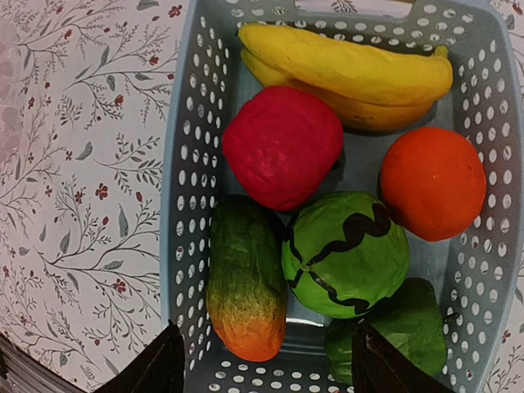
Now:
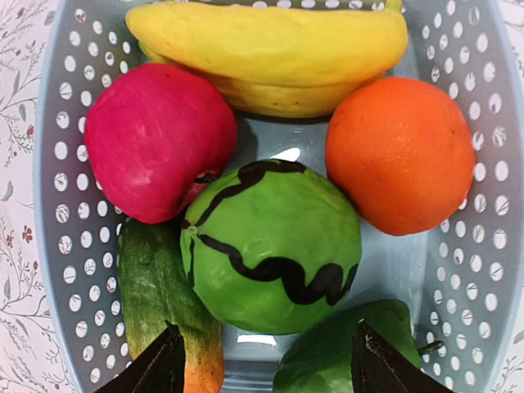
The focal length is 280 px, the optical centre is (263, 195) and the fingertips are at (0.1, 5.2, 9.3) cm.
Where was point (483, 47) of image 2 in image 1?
[501, 89]
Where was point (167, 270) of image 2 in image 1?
[260, 239]
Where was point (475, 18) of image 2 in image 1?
[497, 67]
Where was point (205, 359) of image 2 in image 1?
[278, 316]
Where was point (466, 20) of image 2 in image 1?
[491, 67]
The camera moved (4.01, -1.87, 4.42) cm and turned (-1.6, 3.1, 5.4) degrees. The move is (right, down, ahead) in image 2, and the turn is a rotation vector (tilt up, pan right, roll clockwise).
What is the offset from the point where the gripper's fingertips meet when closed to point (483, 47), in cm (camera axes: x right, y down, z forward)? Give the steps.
In image 1: (501, 89)
Lens distortion: too large to triangulate
Depth ~ 8.6 cm
Right of the camera ~ 9.9 cm
Down from the camera ~ -6.6 cm
From the fingertips = (right, down, depth) - fingertips = (9.9, -6.6, 8.6) - (0.1, 5.2, 9.3) = (9.8, -11.8, -0.7) cm
Between the fingers? no
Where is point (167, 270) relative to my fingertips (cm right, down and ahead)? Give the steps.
In image 1: (260, 239)
Lens distortion: too large to triangulate
Depth ~ 13.5 cm
Right of the camera ~ -5.0 cm
Down from the camera ~ 3.9 cm
From the fingertips = (right, down, depth) - fingertips = (-5.0, 3.9, 13.5) - (0.1, 5.2, 9.3) = (-5.1, -1.3, 4.2) cm
Between the fingers? no
